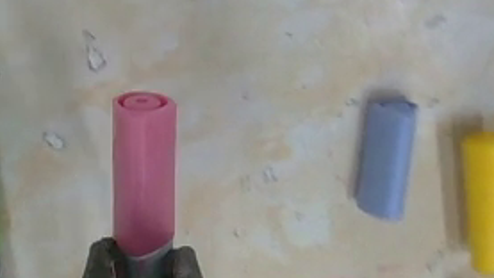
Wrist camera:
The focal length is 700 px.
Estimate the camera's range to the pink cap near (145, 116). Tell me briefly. 12.2 cm.
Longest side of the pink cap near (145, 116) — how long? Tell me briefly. It's about 3.2 cm long.
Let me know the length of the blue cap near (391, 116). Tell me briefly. Maybe 3.2 cm.
